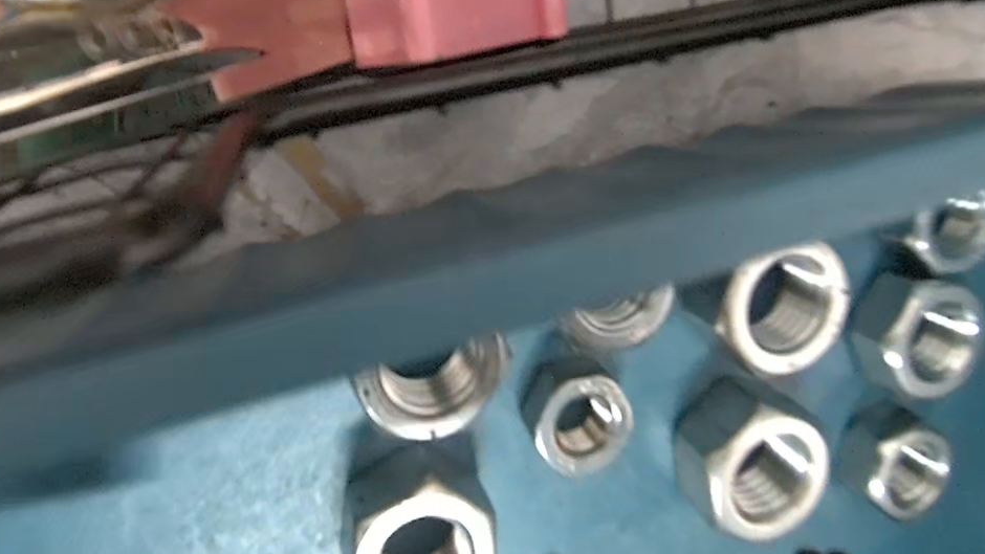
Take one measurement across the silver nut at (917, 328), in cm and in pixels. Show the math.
Physical span ≈ 2.2 cm
Edges: (906, 398), (925, 279)
Span in the image = sqrt((925 - 906)^2 + (398 - 279)^2) = 121 px
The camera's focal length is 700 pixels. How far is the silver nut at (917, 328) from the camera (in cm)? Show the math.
Depth = focal length * physical span / span in the image = 700 * 2.2 / 121 = 12.7 cm
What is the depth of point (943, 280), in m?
0.14
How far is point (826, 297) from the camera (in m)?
0.12
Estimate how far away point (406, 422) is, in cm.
11.1
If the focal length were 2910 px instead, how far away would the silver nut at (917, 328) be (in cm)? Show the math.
Depth = focal length * physical span / span in the image = 2910 * 2.2 / 121 = 52.9 cm
